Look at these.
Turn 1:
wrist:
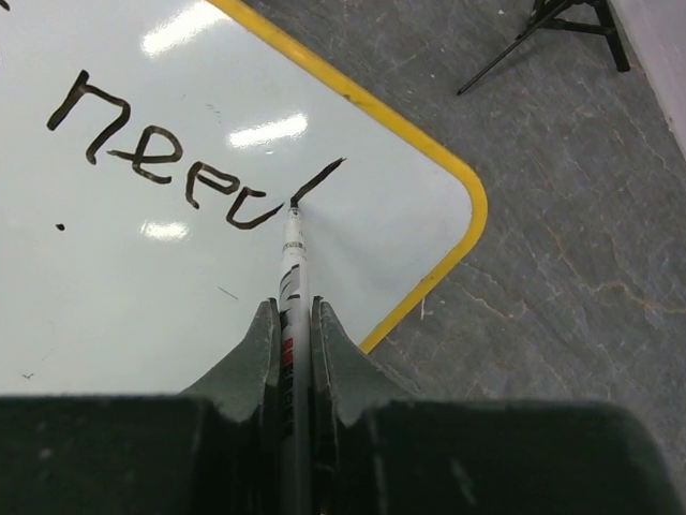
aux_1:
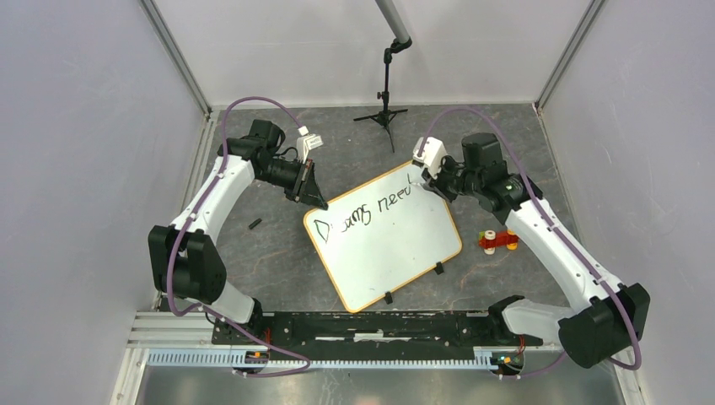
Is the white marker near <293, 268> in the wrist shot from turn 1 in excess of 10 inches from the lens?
no
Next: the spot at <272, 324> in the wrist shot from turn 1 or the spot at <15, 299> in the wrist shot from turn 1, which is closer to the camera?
the spot at <272, 324> in the wrist shot from turn 1
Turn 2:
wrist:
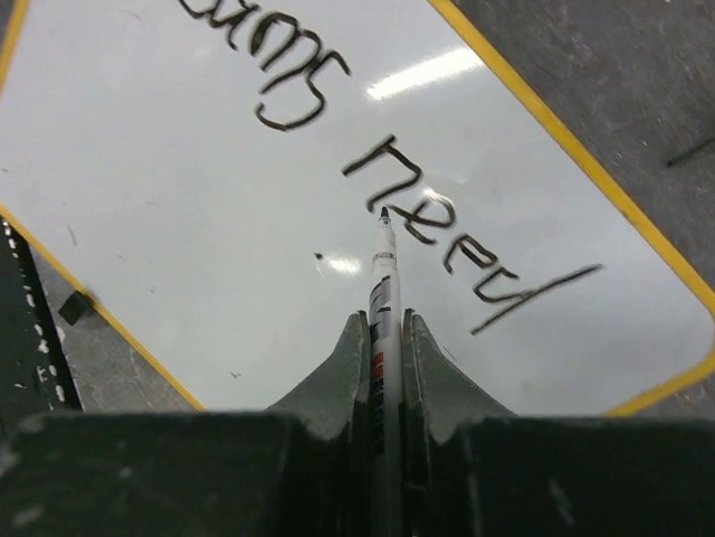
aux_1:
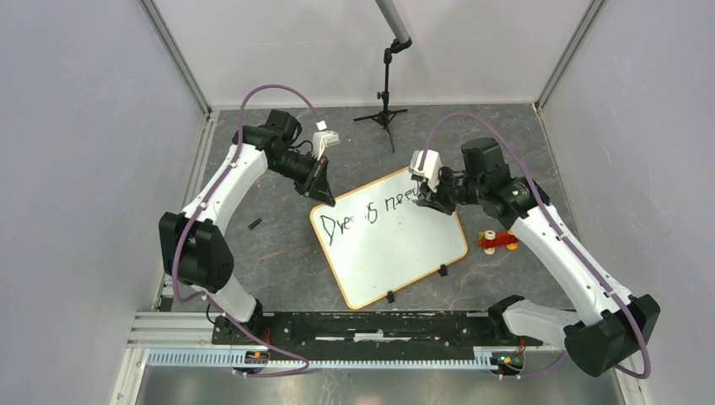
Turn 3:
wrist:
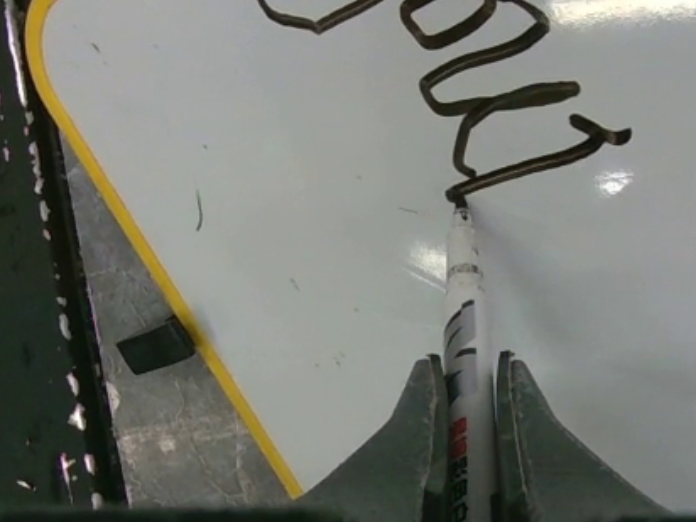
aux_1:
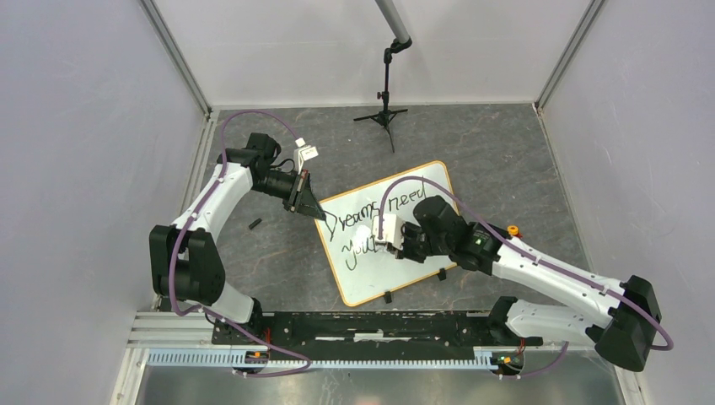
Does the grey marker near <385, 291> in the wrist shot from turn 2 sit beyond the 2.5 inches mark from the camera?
yes
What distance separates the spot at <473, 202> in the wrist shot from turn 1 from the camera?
about 7.5 inches
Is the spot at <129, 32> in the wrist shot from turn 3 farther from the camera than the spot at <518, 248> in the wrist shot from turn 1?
no
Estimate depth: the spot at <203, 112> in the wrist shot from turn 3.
about 8.8 inches
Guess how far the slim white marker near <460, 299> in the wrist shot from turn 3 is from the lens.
about 6.1 inches
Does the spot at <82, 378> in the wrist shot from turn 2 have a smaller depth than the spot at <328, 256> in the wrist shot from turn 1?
no
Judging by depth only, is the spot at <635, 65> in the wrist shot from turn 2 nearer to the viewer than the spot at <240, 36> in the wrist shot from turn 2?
no
